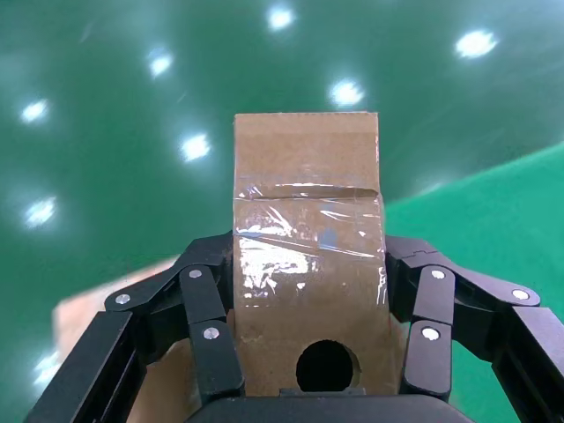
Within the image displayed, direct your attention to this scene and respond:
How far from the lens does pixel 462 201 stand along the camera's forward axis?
24.42 inches

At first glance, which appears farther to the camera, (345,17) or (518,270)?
(345,17)

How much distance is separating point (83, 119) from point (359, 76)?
0.57 m

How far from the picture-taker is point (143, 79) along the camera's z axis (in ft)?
2.69

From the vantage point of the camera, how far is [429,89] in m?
0.74

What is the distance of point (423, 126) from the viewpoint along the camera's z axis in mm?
701

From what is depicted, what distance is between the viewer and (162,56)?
84.5 cm

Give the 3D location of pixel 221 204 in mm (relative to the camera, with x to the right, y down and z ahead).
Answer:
(-106, -11, 673)

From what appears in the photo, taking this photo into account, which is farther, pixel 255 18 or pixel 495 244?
pixel 255 18

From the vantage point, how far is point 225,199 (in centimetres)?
67.6

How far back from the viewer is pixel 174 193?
0.69 meters

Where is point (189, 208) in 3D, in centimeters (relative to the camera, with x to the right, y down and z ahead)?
(-16.3, -0.5, 67.5)

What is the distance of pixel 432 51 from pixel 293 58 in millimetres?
280

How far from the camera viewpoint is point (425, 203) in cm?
62.4

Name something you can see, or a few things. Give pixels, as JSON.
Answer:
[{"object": "taped box", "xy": [308, 203]}]

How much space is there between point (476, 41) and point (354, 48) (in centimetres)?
24.3

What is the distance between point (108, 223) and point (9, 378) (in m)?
0.28
